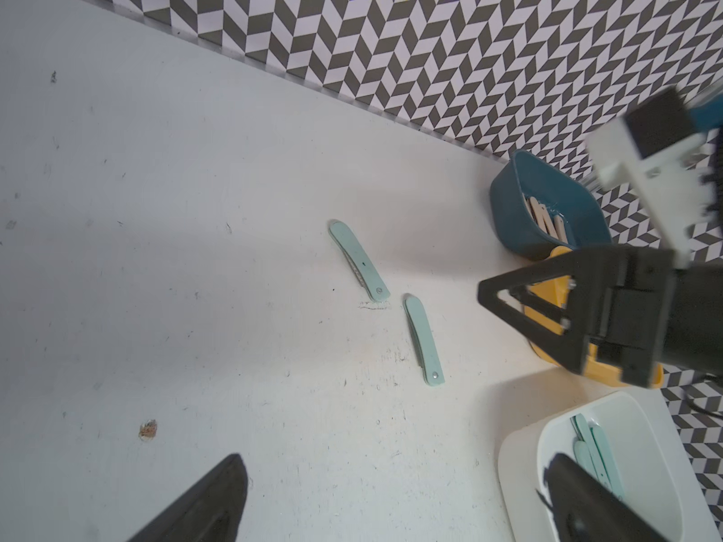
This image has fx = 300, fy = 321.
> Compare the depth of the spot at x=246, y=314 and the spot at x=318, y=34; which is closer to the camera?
spot at x=246, y=314
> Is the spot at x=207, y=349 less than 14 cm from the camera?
no
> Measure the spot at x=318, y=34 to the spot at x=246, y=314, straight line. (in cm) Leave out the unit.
35
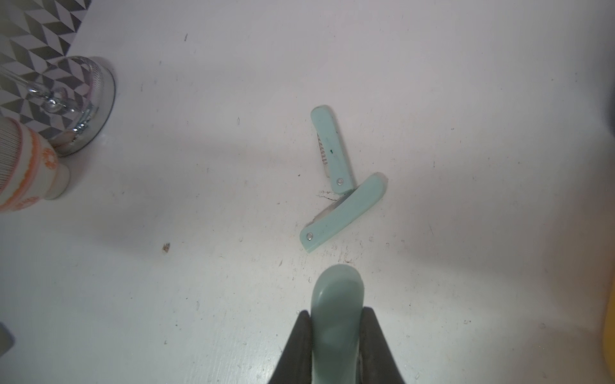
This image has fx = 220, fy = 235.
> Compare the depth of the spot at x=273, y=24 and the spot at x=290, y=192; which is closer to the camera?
spot at x=290, y=192
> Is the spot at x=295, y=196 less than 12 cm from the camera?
no
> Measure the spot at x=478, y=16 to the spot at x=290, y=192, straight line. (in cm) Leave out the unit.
27
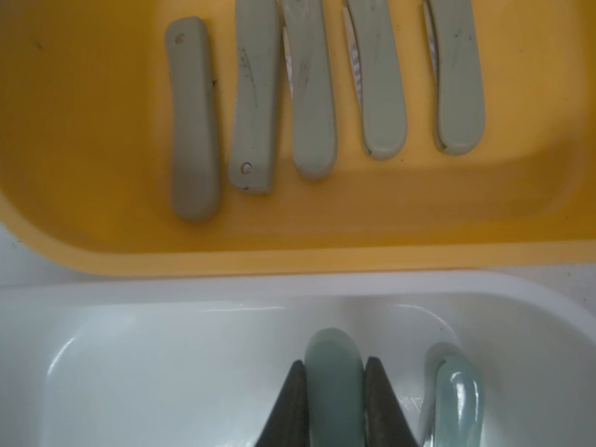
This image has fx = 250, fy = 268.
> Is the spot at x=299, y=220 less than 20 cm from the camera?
yes
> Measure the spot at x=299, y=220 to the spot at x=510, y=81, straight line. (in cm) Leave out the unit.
13
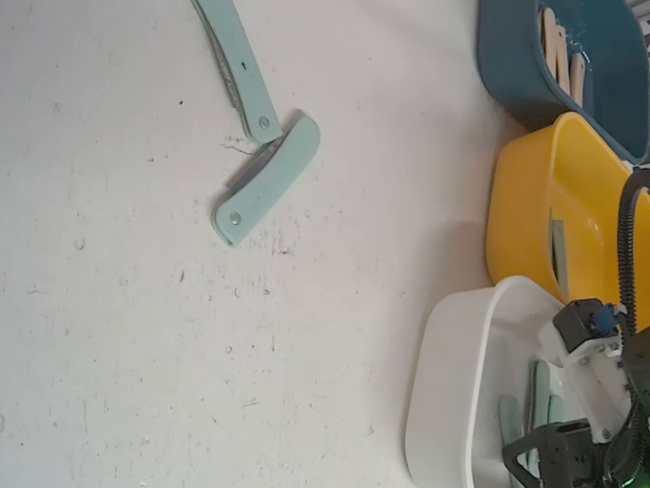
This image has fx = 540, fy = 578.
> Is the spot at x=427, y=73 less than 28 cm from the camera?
no
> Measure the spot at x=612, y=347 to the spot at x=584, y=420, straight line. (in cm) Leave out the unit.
5
